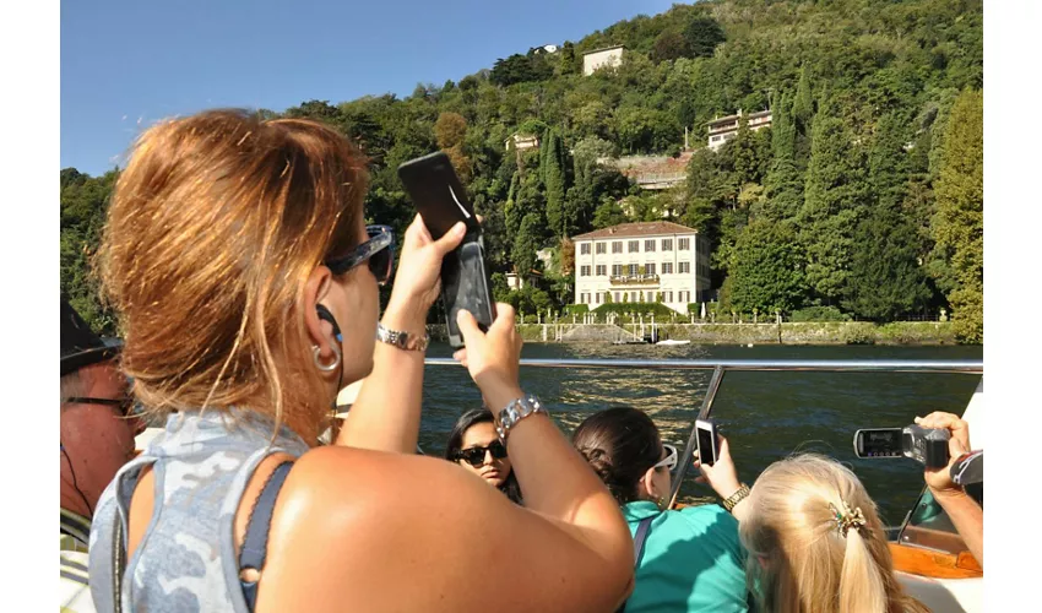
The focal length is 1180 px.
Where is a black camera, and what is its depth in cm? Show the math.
Location: (905, 444)
Edges: (855, 440), (946, 448)
Size in pixels = √((946 − 855)² + (448 − 440)²) = 91 px
True size ≈ 19.3 cm
Distance = focal length × true size ÷ size in pixels = 1180 × 19.3 ÷ 91 = 250.3 cm
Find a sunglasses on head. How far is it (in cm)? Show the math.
Location: (107, 402)
Edges: (66, 399), (135, 407)
Size in pixels = √((135 − 66)² + (407 − 399)²) = 69 px
True size ≈ 11.6 cm
Distance = focal length × true size ÷ size in pixels = 1180 × 11.6 ÷ 69 = 198.4 cm
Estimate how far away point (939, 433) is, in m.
2.455
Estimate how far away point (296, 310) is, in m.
1.418
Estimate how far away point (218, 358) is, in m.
1.413
